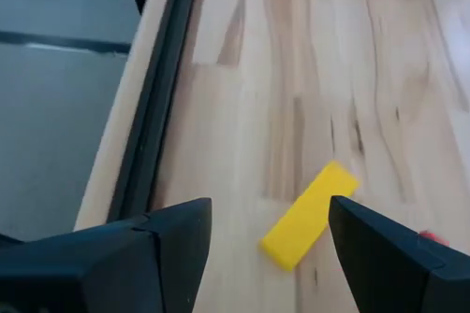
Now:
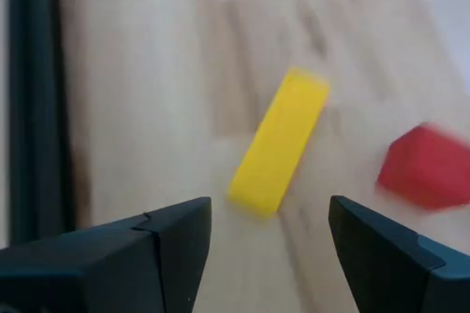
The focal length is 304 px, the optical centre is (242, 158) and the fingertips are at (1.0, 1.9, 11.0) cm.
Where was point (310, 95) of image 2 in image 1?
[343, 184]
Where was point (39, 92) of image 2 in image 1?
[151, 131]
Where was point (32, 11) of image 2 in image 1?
[161, 75]
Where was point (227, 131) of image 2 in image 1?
[271, 196]
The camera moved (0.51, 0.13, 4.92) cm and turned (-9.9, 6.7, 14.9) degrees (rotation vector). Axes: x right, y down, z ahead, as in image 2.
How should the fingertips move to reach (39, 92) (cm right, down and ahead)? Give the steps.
Same point in image 1: (151, 131)
Lens distortion: small
With the camera's turn undone = (151, 131) rotated by (9.9, -6.7, -14.9) degrees = (97, 106)
Parallax in x = 97 - 39 = 58 px
Pixels from centre = 97 - 242 = -145 px
Depth = (focal length * move right - pixels from centre * move ahead) / parallax = (304 * 0.51 - (-145) * 4.92) / 58 = (155.04 - (-713.4)) / 58 = 868.44 / 58 = 15.0 cm
Right of the camera = (x - centre x) * depth / focal length = (39 - 242) * 15.0 / 304 = -10.0 cm
Down from the camera = (y - centre y) * depth / focal length = (92 - 158) * 15.0 / 304 = -3.3 cm
From the fingertips = (right, down, depth) - fingertips = (-10.0, -3.3, 15.0) - (1.0, 1.9, 11.0) = (-11.0, -5.2, 4.0) cm
Between the fingers? no
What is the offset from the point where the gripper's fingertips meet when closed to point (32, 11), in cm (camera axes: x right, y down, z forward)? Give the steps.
Same point in image 1: (161, 75)
Lens distortion: small
With the camera's turn undone = (161, 75) rotated by (9.9, -6.7, -14.9) degrees = (87, 42)
Parallax in x = 87 - 32 = 55 px
Pixels from centre = 87 - 242 = -155 px
Depth = (focal length * move right - pixels from centre * move ahead) / parallax = (304 * 0.51 - (-155) * 4.92) / 55 = (155.04 - (-762.6)) / 55 = 917.64 / 55 = 16.7 cm
Right of the camera ~ -11.7 cm
Down from the camera ~ -8.2 cm
From the fingertips = (right, down, depth) - fingertips = (-11.7, -8.2, 16.7) - (1.0, 1.9, 11.0) = (-12.7, -10.1, 5.7) cm
Between the fingers? no
